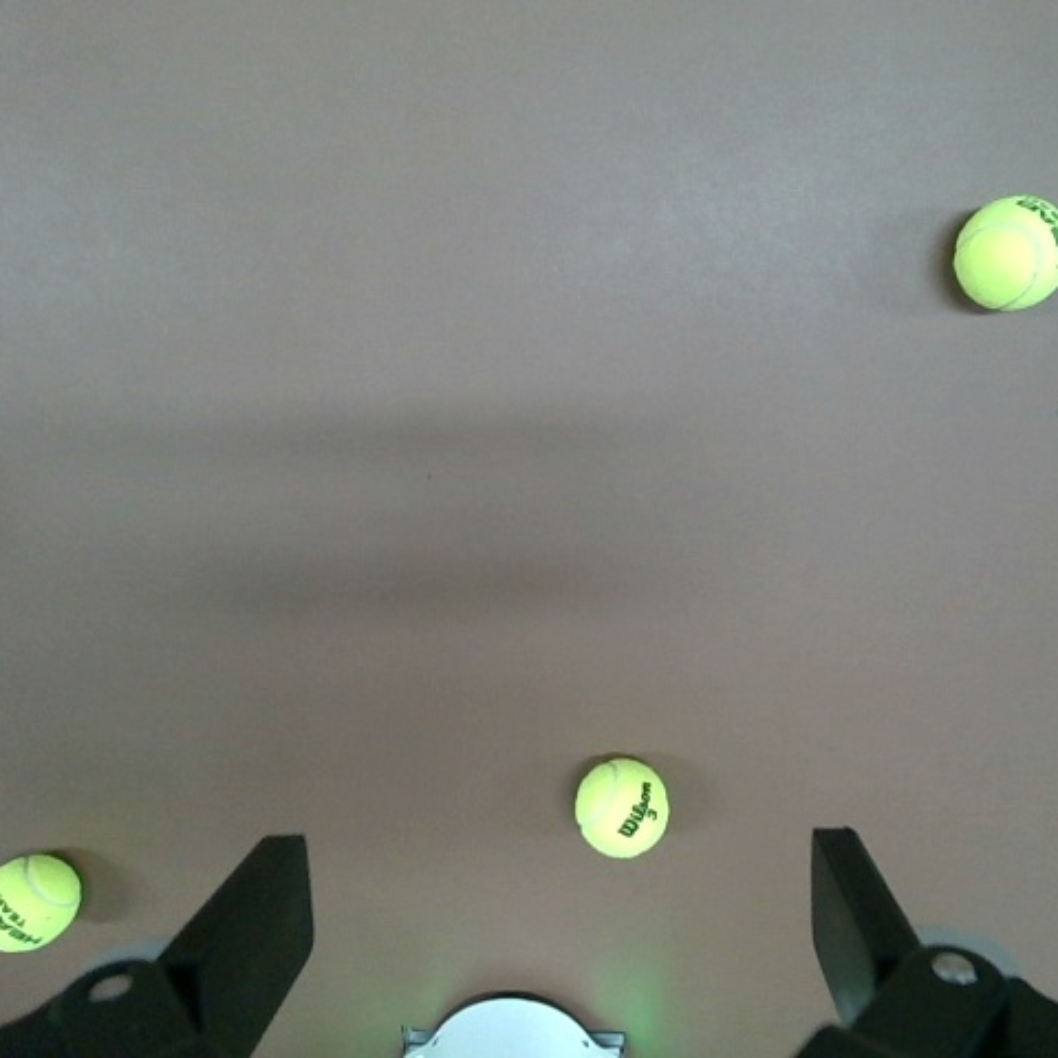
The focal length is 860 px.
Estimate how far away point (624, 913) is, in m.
0.69
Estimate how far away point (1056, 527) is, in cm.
59.9
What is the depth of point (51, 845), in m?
0.68
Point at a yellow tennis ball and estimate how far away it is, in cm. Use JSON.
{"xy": [1017, 241], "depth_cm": 49.6}
